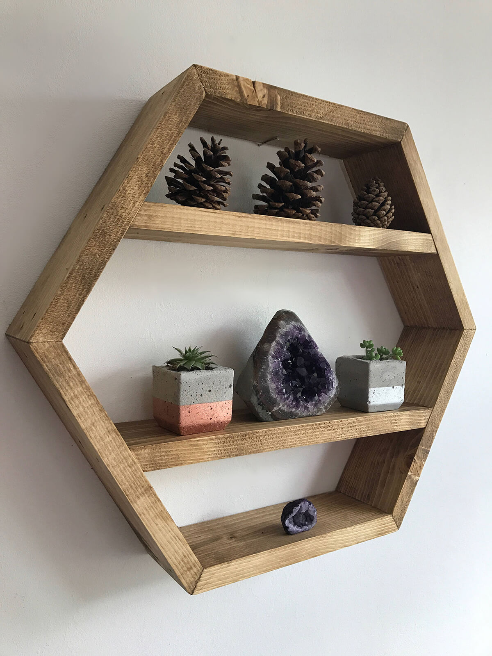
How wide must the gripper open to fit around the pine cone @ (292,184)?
6.3 cm
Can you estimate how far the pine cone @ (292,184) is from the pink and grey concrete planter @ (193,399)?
23.4 cm
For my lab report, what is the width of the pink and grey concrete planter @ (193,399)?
7.4 cm
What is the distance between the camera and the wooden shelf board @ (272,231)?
74.2 cm
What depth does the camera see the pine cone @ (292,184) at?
77.1 cm
